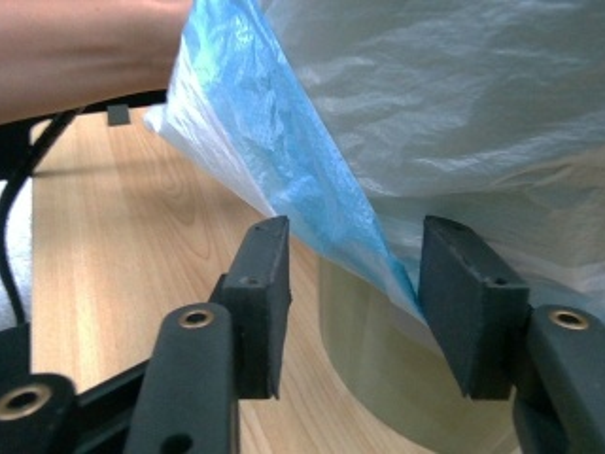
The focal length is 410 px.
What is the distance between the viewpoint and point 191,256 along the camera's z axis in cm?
27.2

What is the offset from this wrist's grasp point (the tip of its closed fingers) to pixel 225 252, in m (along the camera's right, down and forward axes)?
(-0.064, 0.011, 0.164)

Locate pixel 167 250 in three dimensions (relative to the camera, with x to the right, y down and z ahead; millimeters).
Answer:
(-89, 16, 276)

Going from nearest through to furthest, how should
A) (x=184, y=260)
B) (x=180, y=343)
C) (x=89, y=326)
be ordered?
(x=180, y=343) → (x=89, y=326) → (x=184, y=260)

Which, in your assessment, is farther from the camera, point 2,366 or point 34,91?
point 2,366

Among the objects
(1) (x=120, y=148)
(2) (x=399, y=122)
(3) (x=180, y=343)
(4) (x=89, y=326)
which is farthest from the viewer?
(1) (x=120, y=148)

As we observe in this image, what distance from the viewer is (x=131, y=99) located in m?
0.458

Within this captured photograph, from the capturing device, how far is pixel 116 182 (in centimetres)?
33.7

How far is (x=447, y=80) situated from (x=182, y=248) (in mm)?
215

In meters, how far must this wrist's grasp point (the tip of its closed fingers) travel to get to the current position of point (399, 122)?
0.040

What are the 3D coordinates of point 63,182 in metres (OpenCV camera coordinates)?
(-0.190, -0.035, 0.334)

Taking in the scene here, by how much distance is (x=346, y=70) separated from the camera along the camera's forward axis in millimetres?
120

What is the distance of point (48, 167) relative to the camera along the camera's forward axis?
1.152ft

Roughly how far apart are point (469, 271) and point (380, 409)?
129mm

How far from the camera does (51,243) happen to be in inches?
10.93

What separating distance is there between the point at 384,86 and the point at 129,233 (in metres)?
0.227

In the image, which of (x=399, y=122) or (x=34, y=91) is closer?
(x=399, y=122)

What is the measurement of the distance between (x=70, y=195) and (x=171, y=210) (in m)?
0.081

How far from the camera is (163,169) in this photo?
355 mm

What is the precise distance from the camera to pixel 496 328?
72mm

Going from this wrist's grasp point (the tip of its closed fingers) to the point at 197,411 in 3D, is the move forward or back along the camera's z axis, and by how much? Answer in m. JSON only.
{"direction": "back", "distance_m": 0.061}

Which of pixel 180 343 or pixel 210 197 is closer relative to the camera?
pixel 180 343

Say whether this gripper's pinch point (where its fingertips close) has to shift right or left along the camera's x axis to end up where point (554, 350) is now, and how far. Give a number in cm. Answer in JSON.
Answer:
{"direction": "right", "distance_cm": 2.4}

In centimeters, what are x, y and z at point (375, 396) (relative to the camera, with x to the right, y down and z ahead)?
(3.2, 7.5, 18.1)

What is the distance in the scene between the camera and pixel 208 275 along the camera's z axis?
0.260 metres

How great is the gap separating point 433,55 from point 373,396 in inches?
5.65
